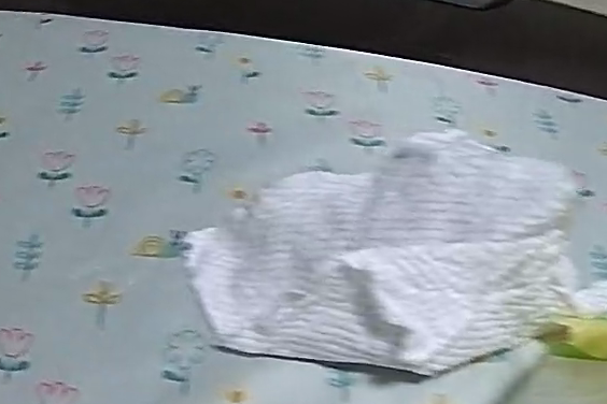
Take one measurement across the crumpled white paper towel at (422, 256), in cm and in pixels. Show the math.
True size ≈ 14.1 cm
Edge pixels: (208, 324), (571, 209)
Size in pixels = √((571 − 208)² + (324 − 209)²) = 381 px
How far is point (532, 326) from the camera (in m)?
0.252
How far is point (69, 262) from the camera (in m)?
0.257
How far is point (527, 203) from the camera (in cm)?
22.8
